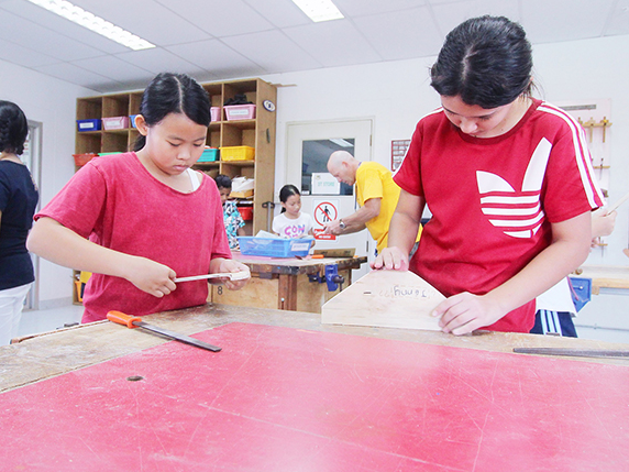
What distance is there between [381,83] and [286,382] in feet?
14.9

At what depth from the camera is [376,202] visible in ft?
10.6

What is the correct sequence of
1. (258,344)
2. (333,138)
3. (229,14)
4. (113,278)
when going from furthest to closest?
(333,138), (229,14), (113,278), (258,344)

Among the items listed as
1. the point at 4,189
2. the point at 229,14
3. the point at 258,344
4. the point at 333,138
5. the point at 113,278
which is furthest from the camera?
the point at 333,138

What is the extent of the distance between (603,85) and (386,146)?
6.16 ft

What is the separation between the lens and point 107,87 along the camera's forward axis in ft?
18.8

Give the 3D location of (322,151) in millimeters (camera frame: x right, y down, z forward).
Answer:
(79, -893, 5059)

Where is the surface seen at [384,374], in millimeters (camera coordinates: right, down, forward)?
(104, 207, 730)

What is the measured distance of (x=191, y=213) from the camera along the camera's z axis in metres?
1.28

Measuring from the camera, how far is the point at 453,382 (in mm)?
707

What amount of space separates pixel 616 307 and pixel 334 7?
3292 millimetres

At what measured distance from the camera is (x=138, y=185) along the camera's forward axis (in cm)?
117

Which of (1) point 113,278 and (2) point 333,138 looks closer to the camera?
(1) point 113,278

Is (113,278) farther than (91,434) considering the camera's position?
Yes

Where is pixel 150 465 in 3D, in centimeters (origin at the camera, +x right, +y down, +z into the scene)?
(-15, 21, 44)

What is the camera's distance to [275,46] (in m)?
4.44

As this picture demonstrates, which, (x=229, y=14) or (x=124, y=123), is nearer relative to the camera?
(x=229, y=14)

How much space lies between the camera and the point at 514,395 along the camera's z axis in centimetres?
67

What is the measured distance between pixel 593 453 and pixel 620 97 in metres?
4.43

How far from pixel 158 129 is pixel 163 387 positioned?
2.40ft

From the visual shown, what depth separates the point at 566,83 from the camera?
4214 mm

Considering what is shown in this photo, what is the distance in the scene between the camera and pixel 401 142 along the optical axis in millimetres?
4740

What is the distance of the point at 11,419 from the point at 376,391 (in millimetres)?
442
